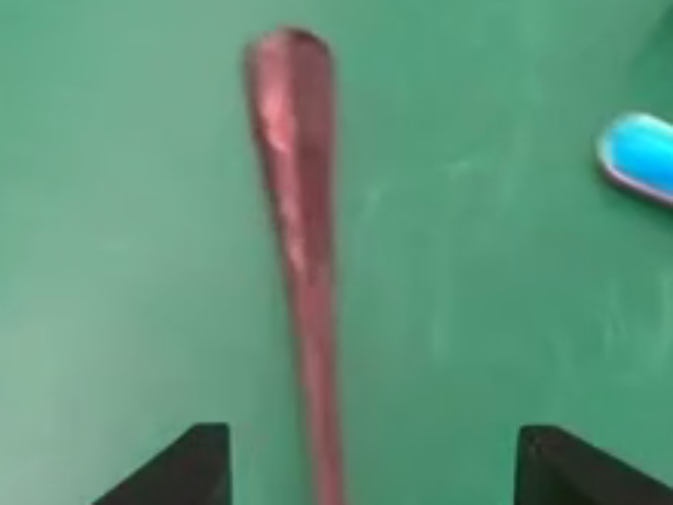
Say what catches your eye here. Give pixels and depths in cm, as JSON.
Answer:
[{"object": "dark fork", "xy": [301, 319], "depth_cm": 20.2}]

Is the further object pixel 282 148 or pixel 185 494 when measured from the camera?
pixel 282 148

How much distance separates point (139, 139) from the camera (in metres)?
0.213

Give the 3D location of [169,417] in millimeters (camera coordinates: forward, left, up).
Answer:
(191, 33, -32)

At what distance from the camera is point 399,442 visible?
196 mm

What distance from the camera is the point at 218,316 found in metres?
0.200

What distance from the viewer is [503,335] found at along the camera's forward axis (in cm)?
20.9

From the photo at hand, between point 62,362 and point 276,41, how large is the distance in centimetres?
8.7

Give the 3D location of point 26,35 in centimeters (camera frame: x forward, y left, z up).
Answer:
(21.9, 6.9, 4.8)

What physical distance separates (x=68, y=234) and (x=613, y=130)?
0.125m

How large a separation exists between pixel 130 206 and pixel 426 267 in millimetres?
64

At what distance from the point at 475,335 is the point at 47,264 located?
0.089 m

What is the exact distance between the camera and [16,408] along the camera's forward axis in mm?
186

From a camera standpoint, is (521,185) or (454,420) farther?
(521,185)

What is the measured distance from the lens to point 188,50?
0.224 m

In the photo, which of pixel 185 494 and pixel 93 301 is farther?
pixel 93 301

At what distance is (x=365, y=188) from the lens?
21.7 centimetres

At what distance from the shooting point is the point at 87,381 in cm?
19.1
